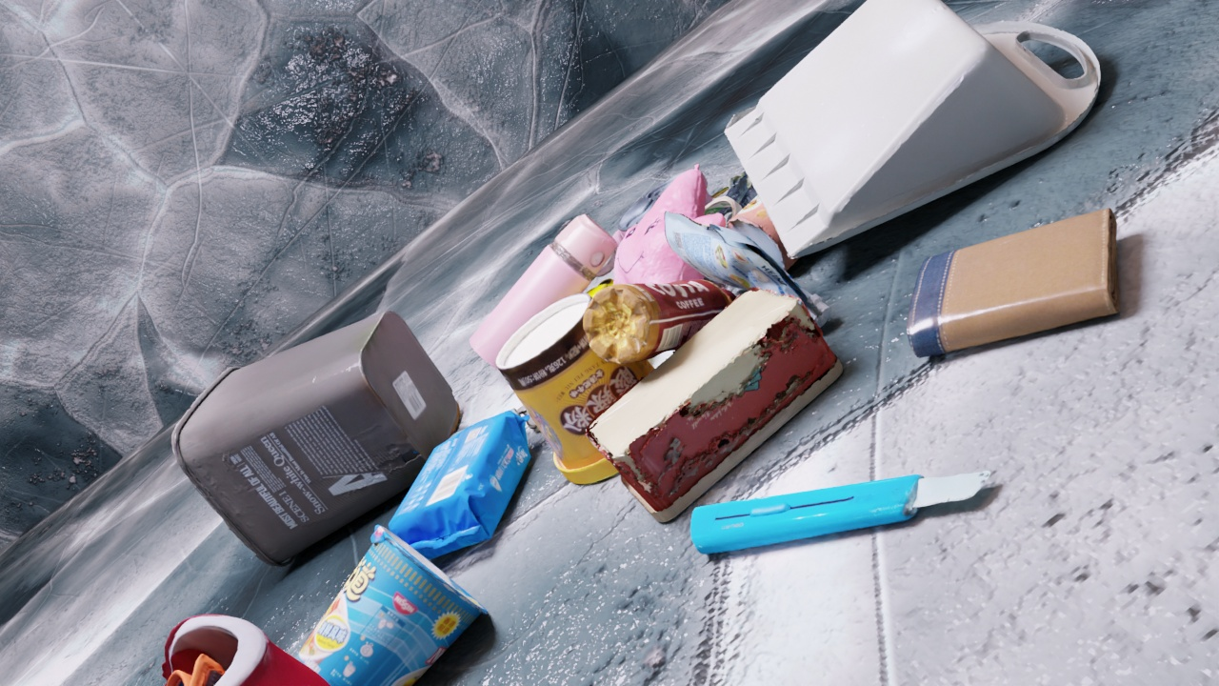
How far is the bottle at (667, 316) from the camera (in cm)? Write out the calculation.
Opposite edges: (586, 309), (732, 301)
True span across the line of sight ≈ 11.4 cm
Apparent span = √((732 - 586)² + (309 - 301)²) = 146 px
Focal length ≈ 870 px
Distance from the camera = focal length × true span / apparent span = 870 × 11.4 / 146 = 67.9 cm
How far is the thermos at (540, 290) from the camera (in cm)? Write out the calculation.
Opposite edges: (603, 229), (479, 355)
True span across the line of sight ≈ 20.4 cm
Apparent span = √((603 - 479)² + (355 - 229)²) = 177 px
Distance from the camera = focal length × true span / apparent span = 870 × 20.4 / 177 = 100.3 cm
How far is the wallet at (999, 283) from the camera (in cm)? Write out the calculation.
Opposite edges: (910, 311), (1117, 261)
True span across the line of sight ≈ 12.9 cm
Apparent span = √((1117 - 910)² + (311 - 261)²) = 213 px
Distance from the camera = focal length × true span / apparent span = 870 × 12.9 / 213 = 52.7 cm
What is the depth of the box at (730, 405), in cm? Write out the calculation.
Opposite edges: (621, 480), (811, 318)
True span across the line of sight ≈ 17.3 cm
Apparent span = √((811 - 621)² + (480 - 318)²) = 250 px
Distance from the camera = focal length × true span / apparent span = 870 × 17.3 / 250 = 60.2 cm
